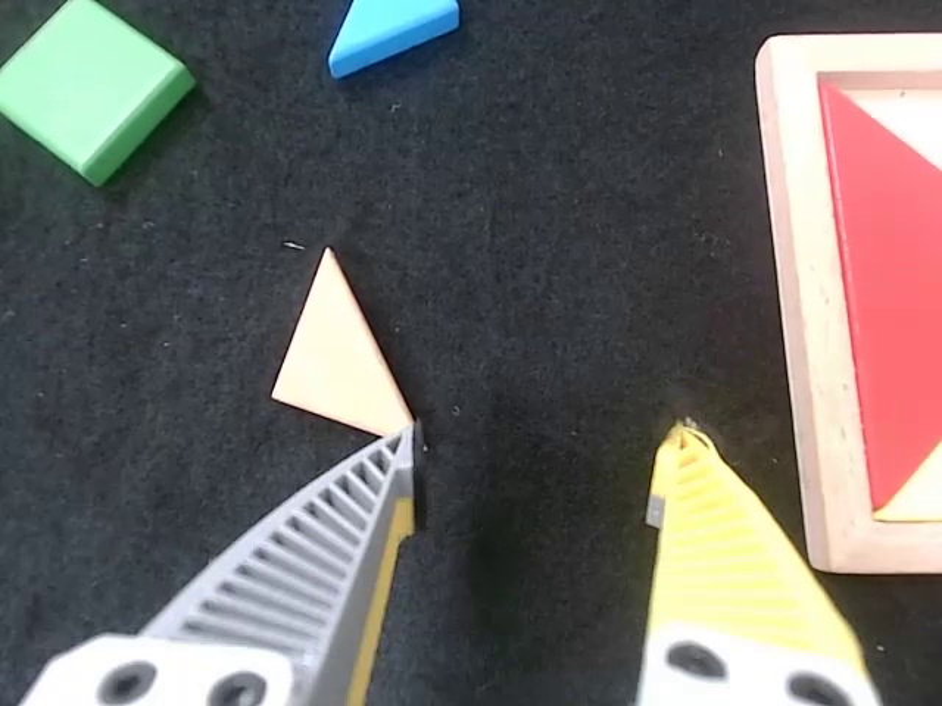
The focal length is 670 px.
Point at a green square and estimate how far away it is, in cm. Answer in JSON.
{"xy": [93, 86], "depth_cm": 15.5}
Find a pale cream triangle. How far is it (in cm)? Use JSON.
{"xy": [339, 361], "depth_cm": 14.1}
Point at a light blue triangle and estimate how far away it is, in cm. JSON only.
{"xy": [392, 28], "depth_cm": 16.0}
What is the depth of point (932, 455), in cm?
13.8
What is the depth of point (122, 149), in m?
0.156
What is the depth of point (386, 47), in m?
0.162
